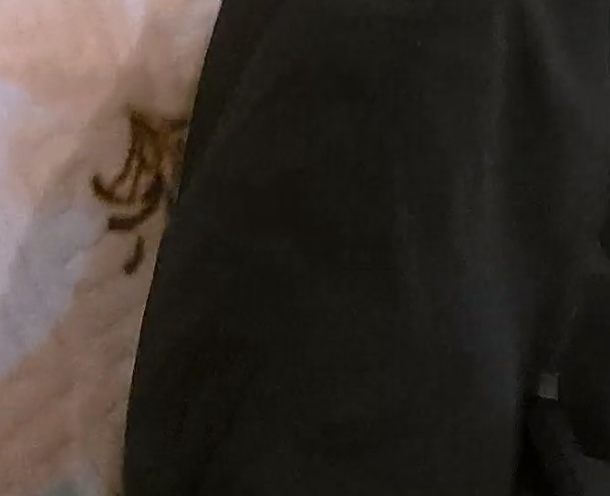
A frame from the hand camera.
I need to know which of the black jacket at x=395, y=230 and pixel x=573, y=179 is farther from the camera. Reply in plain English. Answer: Measured from the camera, the farther of the black jacket at x=395, y=230 and pixel x=573, y=179 is pixel x=573, y=179.
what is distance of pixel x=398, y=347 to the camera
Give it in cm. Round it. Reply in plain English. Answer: From where the picture was taken, pixel x=398, y=347 is about 9 centimeters away.
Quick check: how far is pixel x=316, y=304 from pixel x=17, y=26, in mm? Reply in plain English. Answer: The real-world distance between pixel x=316, y=304 and pixel x=17, y=26 is approximately 93 millimeters.
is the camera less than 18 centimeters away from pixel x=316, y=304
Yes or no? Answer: Yes
